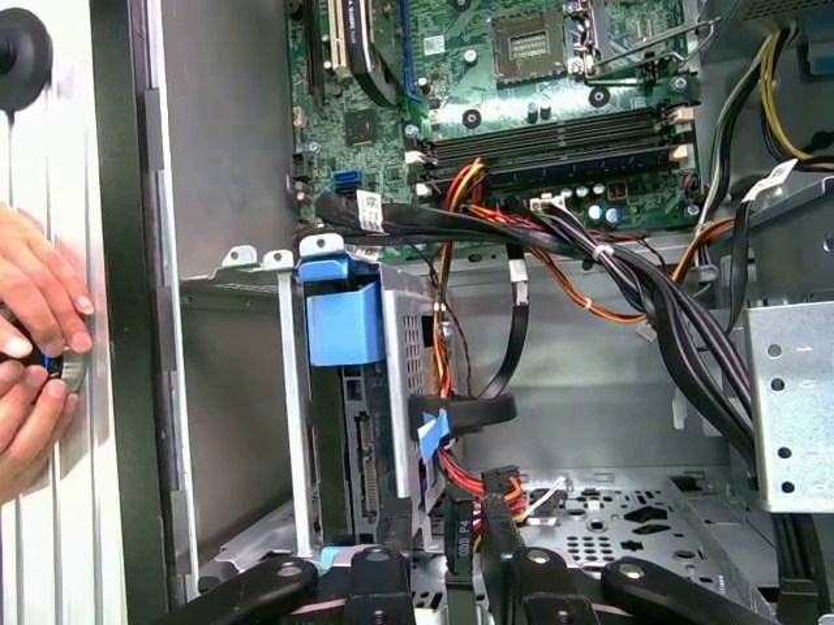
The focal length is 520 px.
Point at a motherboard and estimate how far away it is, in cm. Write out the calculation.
Pixel: (568, 94)
Edges: (293, 115), (692, 115)
Apparent size = 692 - 293 = 399 px
Physical size ~ 23.9 cm
Depth = focal length * physical size / apparent size = 520 * 23.9 / 399 = 31.1 cm
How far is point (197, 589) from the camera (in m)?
0.188
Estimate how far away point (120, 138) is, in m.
0.192
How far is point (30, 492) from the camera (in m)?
0.421
